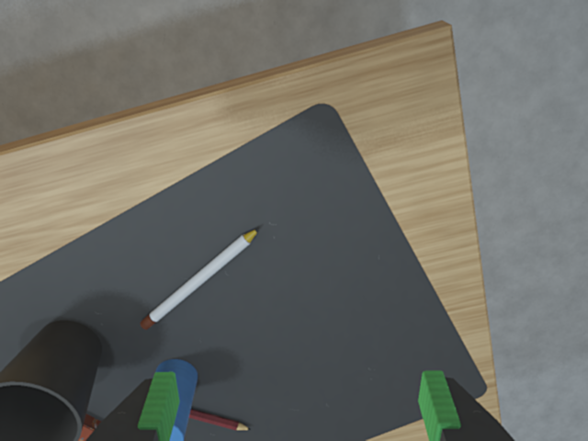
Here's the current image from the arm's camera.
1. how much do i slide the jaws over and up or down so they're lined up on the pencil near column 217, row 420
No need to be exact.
Left by 7 cm; down by 30 cm.
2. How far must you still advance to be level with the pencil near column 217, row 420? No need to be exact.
25 cm.
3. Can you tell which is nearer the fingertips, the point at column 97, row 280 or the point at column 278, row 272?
The point at column 278, row 272.
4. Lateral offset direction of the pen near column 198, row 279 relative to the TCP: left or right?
Left.
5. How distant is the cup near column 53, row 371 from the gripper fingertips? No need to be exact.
32 cm.
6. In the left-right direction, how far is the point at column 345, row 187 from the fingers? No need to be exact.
Right by 4 cm.
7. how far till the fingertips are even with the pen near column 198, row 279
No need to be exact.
25 cm.
